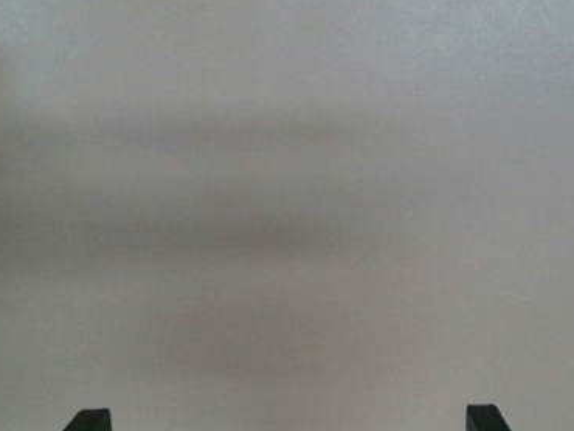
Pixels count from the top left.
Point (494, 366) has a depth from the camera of 58 cm.
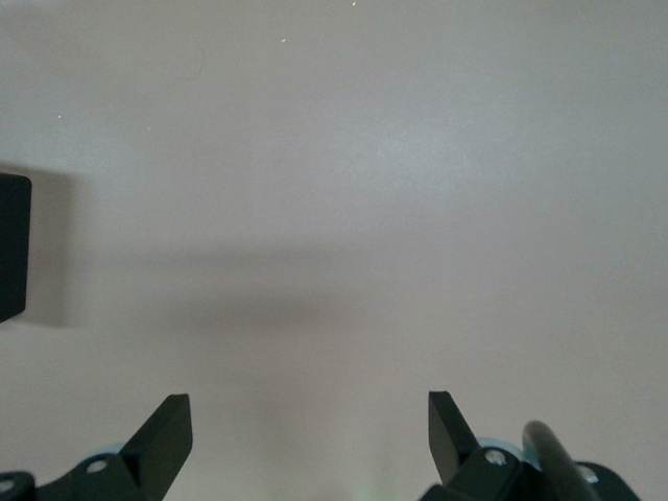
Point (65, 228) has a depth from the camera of 63 cm.
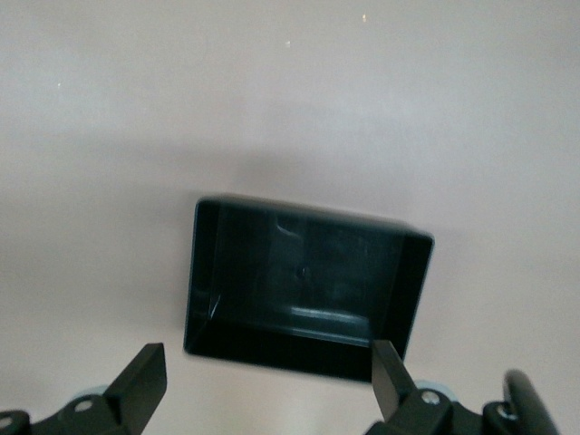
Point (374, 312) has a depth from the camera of 58 cm.
